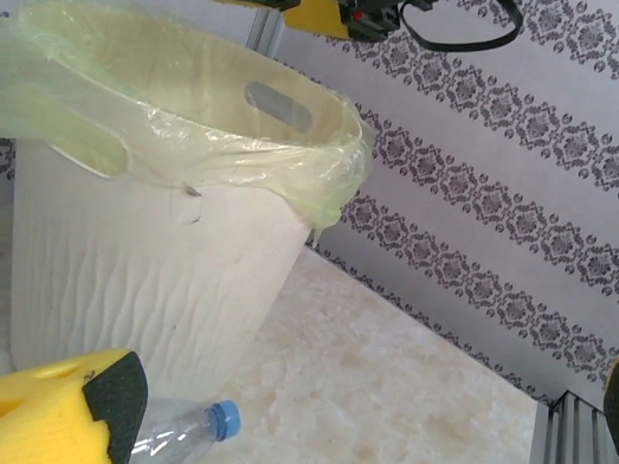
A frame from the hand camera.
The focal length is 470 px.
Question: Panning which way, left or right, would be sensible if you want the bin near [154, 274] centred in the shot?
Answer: left

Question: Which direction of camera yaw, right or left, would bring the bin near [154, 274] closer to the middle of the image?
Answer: left

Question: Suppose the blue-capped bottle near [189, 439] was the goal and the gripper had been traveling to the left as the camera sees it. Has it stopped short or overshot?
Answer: stopped short

